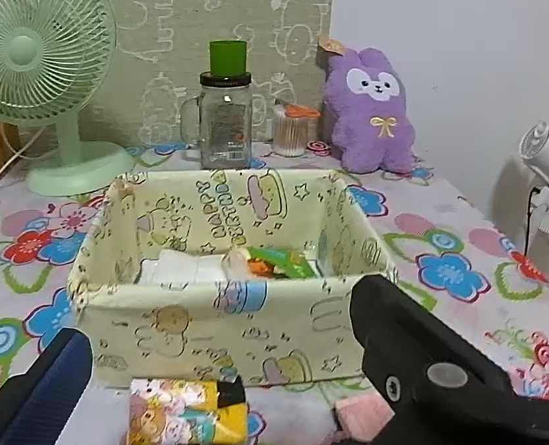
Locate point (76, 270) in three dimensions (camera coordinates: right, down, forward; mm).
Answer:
(-116, 29, 217)

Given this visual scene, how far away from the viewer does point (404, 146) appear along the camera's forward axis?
599 mm

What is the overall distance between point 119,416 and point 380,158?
49.9 centimetres

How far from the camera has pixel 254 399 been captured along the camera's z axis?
261 mm

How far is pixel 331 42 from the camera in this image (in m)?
0.629

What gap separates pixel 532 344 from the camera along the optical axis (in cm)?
30.1

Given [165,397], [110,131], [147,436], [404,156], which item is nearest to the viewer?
[147,436]

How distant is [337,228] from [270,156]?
33.7 cm

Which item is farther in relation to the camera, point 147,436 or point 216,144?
point 216,144

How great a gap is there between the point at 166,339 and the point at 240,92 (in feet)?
1.287

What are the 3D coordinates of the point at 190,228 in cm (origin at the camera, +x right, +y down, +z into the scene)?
(-7.5, 0.6, 35.6)

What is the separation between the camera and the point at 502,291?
0.367 m

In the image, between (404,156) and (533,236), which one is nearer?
(404,156)

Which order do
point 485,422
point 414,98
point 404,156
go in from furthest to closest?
point 414,98, point 404,156, point 485,422

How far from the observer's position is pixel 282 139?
64.3 centimetres

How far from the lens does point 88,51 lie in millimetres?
404

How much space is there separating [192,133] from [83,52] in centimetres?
29.7

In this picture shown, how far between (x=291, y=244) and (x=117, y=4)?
491mm

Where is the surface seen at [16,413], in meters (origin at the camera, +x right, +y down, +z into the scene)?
(-0.056, 0.042, 0.068)

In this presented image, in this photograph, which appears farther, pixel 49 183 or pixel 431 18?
pixel 431 18

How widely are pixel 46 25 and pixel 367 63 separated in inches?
19.19

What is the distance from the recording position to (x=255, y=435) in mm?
236

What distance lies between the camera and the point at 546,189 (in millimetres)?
687
